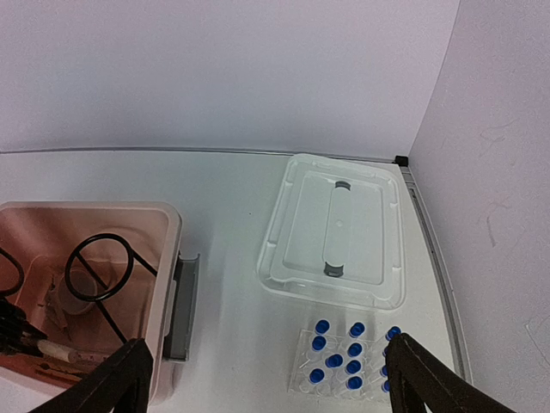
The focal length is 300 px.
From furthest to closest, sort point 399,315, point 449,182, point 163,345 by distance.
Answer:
point 449,182, point 399,315, point 163,345

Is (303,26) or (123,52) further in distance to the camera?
(123,52)

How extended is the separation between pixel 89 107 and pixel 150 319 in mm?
544

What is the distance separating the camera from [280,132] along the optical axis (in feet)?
1.95

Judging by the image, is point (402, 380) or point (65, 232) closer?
point (402, 380)

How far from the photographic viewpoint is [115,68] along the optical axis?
0.48 m

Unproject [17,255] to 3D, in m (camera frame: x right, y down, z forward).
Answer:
(-0.364, 0.069, 0.317)

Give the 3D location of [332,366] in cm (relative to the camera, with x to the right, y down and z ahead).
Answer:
(6.2, 15.6, 25.7)

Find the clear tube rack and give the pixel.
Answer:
[348,356]

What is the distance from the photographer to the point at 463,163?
1.334 ft

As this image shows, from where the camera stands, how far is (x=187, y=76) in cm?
50.4

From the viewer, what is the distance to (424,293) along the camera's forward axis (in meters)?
0.39

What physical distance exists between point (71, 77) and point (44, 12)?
159 millimetres

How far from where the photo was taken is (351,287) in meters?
0.39

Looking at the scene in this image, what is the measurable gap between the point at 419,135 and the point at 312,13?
335mm

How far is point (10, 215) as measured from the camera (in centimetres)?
29.4

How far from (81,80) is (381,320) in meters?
0.71

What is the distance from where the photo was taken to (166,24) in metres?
0.43

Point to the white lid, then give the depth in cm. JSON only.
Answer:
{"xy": [339, 227], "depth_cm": 46.7}

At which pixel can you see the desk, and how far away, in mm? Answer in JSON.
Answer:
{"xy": [233, 259], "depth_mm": 425}
